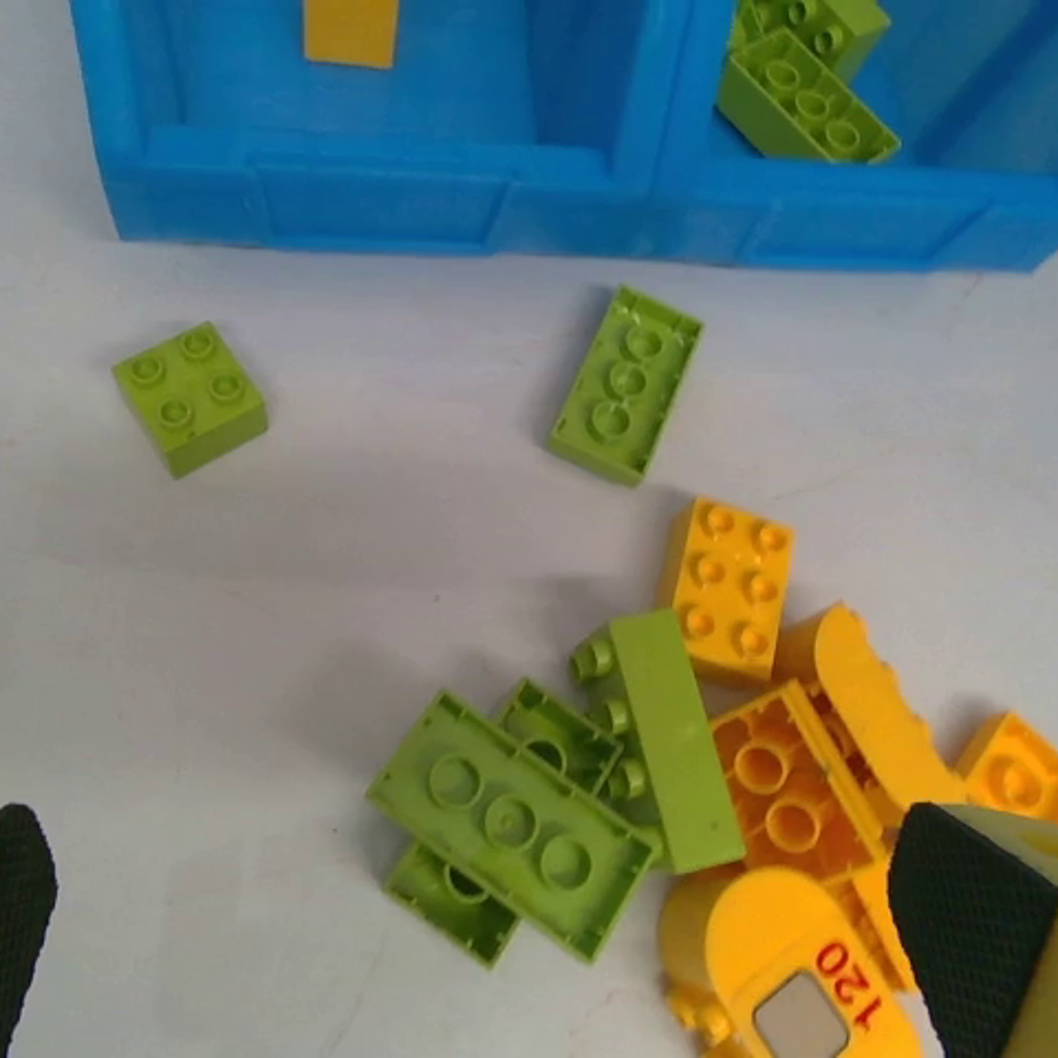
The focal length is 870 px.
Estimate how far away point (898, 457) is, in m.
0.30
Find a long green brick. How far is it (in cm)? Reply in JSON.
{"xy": [508, 821], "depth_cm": 20.5}
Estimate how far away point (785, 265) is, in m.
0.29
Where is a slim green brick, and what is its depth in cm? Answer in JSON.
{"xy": [627, 386], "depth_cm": 28.1}
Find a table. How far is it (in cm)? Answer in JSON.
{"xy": [78, 662], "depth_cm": 23.3}
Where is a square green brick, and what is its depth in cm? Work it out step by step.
Location: (192, 397)
Opposite edges: (163, 341), (224, 454)
Span in the image = √((224 − 163)² + (454 − 341)²) = 128 px
Actual span ≈ 3.6 cm
Distance = focal length × actual span ÷ span in the image = 870 × 3.6 ÷ 128 = 24.5 cm
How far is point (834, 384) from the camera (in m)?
0.30
